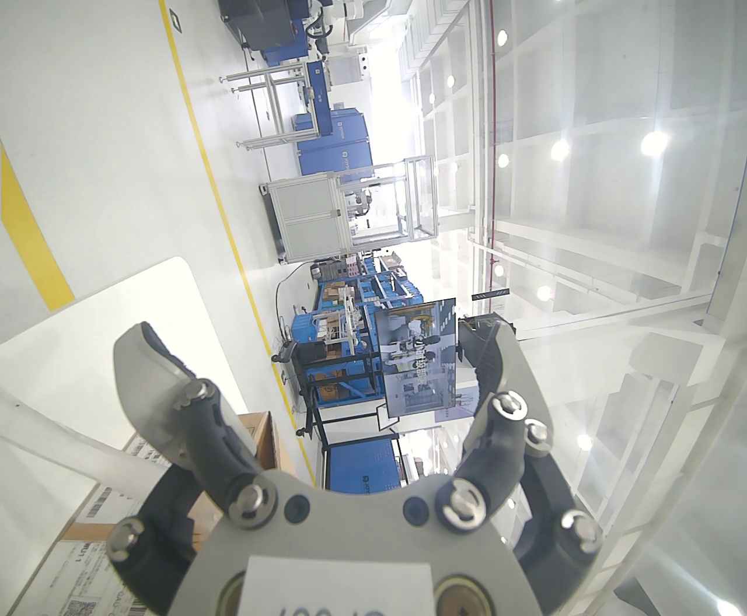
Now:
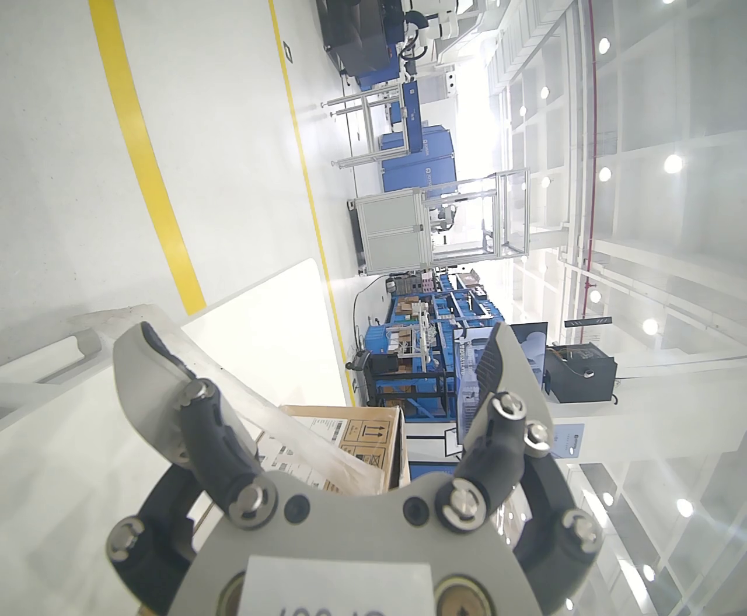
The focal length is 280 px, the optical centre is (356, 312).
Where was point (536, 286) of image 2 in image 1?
[451, 264]
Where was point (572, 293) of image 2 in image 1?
[480, 269]
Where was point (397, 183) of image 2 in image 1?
[314, 166]
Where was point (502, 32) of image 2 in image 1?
[411, 18]
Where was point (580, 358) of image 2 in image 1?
[486, 326]
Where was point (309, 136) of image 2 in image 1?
[206, 113]
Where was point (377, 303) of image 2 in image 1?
[302, 291]
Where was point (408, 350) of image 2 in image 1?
[336, 335]
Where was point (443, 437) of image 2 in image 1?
[375, 414]
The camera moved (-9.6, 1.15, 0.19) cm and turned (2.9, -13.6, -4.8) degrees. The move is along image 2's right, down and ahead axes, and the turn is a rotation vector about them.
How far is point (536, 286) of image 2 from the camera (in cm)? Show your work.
In image 1: (451, 264)
Lens distortion: small
With the camera's turn undone = (451, 264) rotated by (-2.9, 13.6, 4.8) degrees = (536, 286)
Parallax in x = 536 - 536 = 0 px, too small to triangulate
Depth by eye ≈ 714.2 cm
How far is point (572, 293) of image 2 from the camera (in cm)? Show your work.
In image 1: (480, 269)
Lens distortion: small
With the camera's turn undone = (480, 269) rotated by (-2.9, 13.6, 4.8) degrees = (573, 293)
Parallax in x = 573 - 572 = 1 px, too small to triangulate
Depth by eye ≈ 666.4 cm
